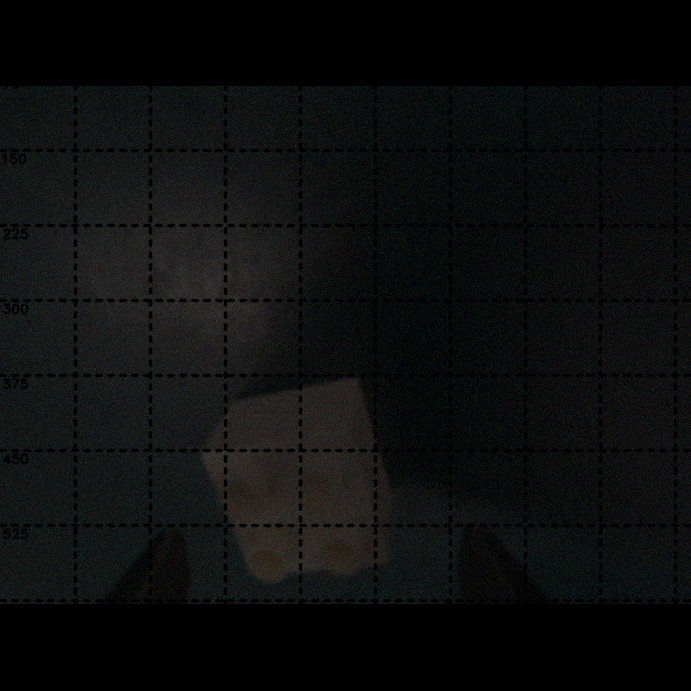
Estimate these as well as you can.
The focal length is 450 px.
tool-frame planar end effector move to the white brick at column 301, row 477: Left by 0.001 m and up by 0.020 m.
